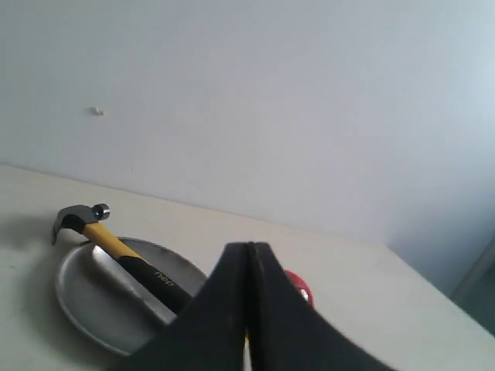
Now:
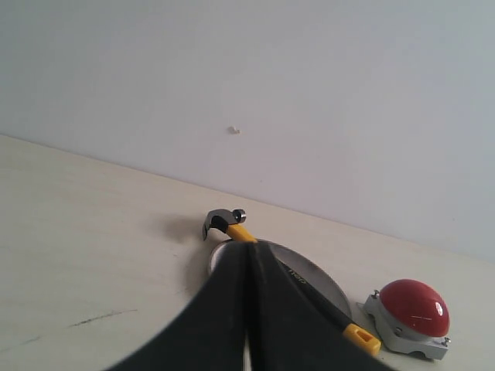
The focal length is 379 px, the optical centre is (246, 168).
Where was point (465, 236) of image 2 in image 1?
[329, 218]
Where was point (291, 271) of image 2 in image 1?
[157, 273]
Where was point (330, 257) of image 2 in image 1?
[204, 250]
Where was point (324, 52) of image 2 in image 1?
[198, 33]
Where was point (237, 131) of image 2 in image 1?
[100, 112]
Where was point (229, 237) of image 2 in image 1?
[86, 239]
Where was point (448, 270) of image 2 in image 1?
[314, 251]
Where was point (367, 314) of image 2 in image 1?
hidden
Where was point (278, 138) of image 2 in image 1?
[149, 124]
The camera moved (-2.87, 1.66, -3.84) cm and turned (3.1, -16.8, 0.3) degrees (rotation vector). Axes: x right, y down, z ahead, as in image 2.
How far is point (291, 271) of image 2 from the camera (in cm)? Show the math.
Match in image 1: (157, 273)
Lens distortion: small
With the camera's turn undone = (157, 273) rotated by (-3.1, 16.8, -0.3) degrees = (270, 293)
Parallax in y = 293 - 271 = 22 px
Pixels from centre = 293 - 168 = 125 px
Depth = (focal length * move down - pixels from centre * move ahead) / parallax = (379 * 1.66 - 125 * (-3.84)) / 22 = (629.14 - (-480)) / 22 = 1109.14 / 22 = 50.4 cm
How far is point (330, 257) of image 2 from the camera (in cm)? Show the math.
Match in image 1: (204, 250)
Lens distortion: small
With the camera's turn undone = (204, 250) rotated by (-3.1, 16.8, -0.3) degrees = (317, 273)
Parallax in y = 273 - 257 = 16 px
Pixels from centre = 273 - 168 = 105 px
Depth = (focal length * move down - pixels from centre * move ahead) / parallax = (379 * 1.66 - 105 * (-3.84)) / 16 = (629.14 - (-403.2)) / 16 = 1032.34 / 16 = 64.5 cm
